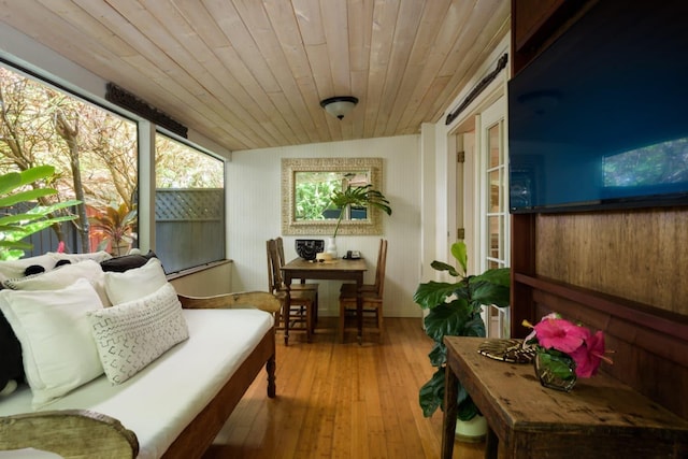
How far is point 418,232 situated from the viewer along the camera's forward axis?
4312 millimetres

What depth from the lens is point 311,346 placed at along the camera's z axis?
3277 mm

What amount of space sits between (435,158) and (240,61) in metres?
2.43

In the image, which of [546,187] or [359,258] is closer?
[546,187]

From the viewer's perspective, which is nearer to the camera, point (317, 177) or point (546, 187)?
point (546, 187)

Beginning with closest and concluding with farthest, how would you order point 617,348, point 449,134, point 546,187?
point 617,348
point 546,187
point 449,134

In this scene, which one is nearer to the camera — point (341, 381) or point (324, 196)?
point (341, 381)

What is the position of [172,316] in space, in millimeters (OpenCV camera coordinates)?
(-859, 436, 1688)

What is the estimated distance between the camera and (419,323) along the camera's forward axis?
408 centimetres

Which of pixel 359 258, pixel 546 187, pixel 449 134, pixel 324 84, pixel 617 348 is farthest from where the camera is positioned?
pixel 359 258

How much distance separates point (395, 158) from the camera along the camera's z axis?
14.2 ft

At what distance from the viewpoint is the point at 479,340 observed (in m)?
1.42

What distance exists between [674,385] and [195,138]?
3770 mm

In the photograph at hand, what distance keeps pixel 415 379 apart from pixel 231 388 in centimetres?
153

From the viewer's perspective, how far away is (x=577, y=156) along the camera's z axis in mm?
1139

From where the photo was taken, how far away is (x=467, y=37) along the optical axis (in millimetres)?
2021

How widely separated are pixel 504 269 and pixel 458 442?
99 centimetres

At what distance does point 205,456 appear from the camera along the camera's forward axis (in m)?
1.72

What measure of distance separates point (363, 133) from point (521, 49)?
8.66ft

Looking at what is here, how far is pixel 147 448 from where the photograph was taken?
961 mm

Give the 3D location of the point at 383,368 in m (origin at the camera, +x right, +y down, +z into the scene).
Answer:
(0.32, 1.15, 2.79)

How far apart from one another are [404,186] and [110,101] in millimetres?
3138

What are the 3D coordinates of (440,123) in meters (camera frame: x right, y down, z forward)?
(1.04, -1.15, 3.63)
